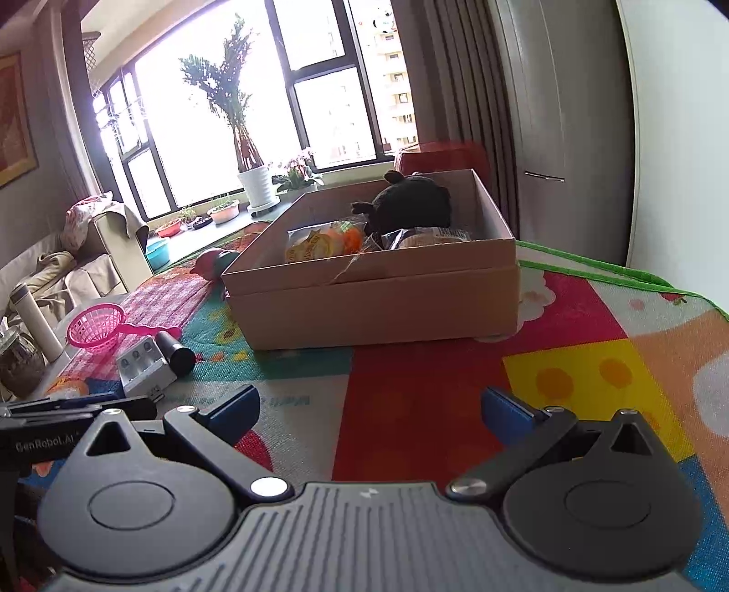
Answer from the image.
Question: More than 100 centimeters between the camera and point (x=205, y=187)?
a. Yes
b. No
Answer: a

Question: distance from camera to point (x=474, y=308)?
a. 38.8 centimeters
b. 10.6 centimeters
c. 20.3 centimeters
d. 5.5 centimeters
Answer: c

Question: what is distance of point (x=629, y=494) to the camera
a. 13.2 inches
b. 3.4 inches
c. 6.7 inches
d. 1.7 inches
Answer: d

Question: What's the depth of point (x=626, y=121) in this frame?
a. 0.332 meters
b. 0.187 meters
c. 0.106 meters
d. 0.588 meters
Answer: d

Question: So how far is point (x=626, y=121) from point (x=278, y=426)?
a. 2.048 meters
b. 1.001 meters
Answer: b

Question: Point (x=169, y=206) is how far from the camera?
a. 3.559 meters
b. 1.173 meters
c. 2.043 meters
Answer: a

